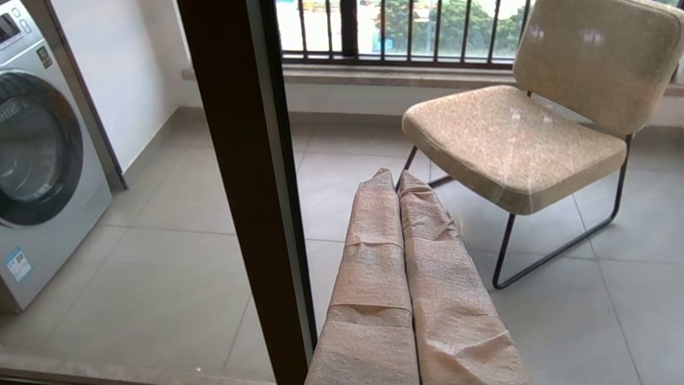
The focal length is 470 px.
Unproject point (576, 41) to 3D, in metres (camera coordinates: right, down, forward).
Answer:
(0.778, -0.499, 1.548)

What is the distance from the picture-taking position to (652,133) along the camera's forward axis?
2.03 m

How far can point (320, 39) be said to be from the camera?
2.15m

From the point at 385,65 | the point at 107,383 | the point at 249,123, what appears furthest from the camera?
the point at 385,65

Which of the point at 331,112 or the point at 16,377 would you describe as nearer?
the point at 16,377

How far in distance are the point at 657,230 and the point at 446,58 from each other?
3.567ft

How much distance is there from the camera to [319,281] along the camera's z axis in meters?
1.51

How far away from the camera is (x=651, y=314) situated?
1.39 meters

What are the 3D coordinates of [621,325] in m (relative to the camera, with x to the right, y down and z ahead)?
(0.853, 0.405, 1.363)

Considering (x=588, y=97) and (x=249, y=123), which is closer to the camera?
(x=249, y=123)

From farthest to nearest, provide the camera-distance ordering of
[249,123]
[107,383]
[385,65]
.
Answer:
1. [385,65]
2. [107,383]
3. [249,123]

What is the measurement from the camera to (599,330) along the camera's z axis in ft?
4.45

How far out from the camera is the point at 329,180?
1.95m

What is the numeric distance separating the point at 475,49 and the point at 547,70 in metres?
0.44

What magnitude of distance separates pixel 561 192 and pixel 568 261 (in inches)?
15.38

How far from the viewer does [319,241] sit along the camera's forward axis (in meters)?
1.66

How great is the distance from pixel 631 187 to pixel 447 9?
1.03m

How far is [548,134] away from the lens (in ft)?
4.93

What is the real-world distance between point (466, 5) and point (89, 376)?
1.87 meters

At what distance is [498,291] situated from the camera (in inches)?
58.30

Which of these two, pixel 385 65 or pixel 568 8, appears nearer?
pixel 568 8

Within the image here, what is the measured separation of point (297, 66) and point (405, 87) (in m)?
0.51

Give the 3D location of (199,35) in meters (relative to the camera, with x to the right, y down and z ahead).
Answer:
(-0.165, -0.181, 0.556)
